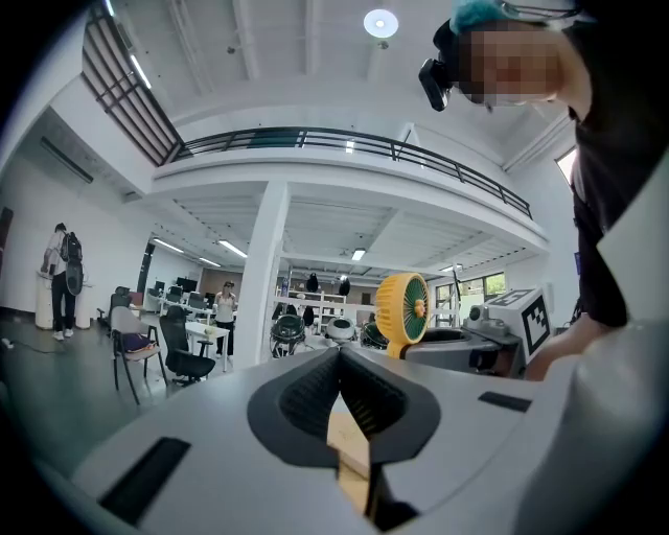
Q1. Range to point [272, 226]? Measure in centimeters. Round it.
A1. 140 centimeters

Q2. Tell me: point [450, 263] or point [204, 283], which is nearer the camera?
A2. point [450, 263]

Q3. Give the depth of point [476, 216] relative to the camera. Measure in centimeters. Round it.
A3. 171 centimeters

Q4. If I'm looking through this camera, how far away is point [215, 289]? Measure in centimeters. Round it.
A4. 554 centimeters

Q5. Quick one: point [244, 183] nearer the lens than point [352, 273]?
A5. yes

